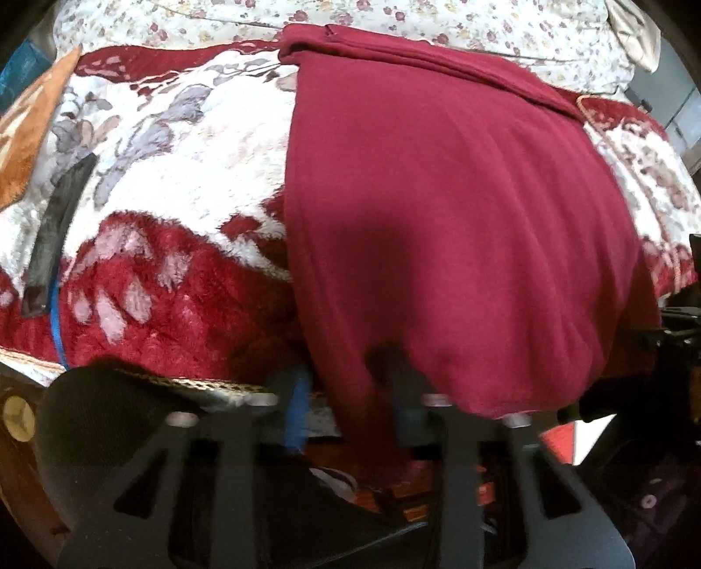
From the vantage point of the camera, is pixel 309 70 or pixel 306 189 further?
pixel 309 70

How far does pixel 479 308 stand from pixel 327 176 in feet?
0.334

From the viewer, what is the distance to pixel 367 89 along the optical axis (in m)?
0.169

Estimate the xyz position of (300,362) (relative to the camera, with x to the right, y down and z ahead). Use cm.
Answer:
(-2.0, 3.1, 10.8)

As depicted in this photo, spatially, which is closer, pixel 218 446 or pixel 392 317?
pixel 218 446

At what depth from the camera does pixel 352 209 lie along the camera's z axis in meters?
0.126

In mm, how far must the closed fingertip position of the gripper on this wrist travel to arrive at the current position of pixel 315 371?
24

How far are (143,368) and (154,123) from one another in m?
0.180

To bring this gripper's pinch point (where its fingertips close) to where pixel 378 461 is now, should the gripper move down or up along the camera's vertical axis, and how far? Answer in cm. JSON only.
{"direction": "down", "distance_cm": 3.9}

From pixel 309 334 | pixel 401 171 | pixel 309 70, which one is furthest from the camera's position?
pixel 309 70

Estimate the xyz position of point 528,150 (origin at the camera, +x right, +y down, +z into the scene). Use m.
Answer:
(0.155, -0.118, 0.171)

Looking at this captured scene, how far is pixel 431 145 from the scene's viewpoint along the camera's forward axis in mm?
151

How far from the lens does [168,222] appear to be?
11.7cm

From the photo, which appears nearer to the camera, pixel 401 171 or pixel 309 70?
pixel 401 171

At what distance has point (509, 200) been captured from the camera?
0.474 ft

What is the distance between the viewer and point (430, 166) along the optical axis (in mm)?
144

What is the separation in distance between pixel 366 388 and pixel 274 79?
252 millimetres

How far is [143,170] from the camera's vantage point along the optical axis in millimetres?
122

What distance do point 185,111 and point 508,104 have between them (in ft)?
1.010

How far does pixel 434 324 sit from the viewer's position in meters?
0.118

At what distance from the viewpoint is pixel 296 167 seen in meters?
0.129

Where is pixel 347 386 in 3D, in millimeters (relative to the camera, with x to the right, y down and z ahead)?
(0, 40, 104)

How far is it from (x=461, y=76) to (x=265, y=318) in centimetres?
31.2

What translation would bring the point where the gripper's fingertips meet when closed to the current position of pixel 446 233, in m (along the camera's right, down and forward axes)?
(0.052, -0.062, 0.001)

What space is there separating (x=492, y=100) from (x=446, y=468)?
30.6 cm

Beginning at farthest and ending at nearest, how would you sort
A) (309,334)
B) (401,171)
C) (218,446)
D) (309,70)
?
1. (309,70)
2. (401,171)
3. (309,334)
4. (218,446)

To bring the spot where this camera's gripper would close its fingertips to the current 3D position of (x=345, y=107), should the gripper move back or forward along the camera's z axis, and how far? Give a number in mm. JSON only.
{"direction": "forward", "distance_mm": 25}
